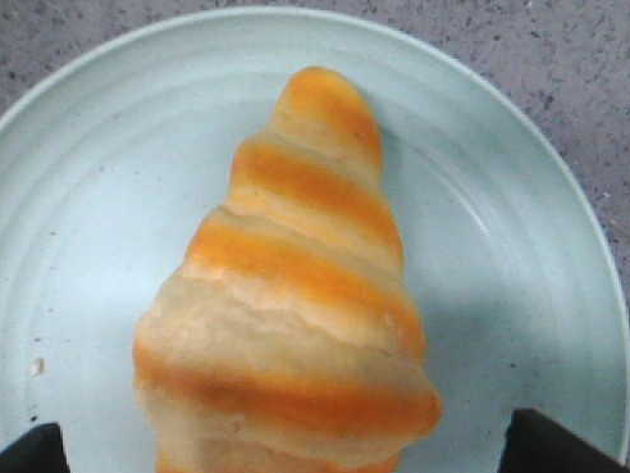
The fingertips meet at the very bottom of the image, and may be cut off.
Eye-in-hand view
**Along the gripper's pointing direction, how far is the fingertip plane from the pale plate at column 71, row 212, in millimeters? Just the number.**
86

**For a straight-on approach to the pale plate, what lateral and vertical repositioning does the gripper need first, in millimeters?**
left: 65 / up: 28

**How big is the sideways gap from the hand to the bread, and which way, in millimeters?**
left: 2

**How far must the end effector move forward until its tips are level with the bread, in millimeters? Just the number.**
32

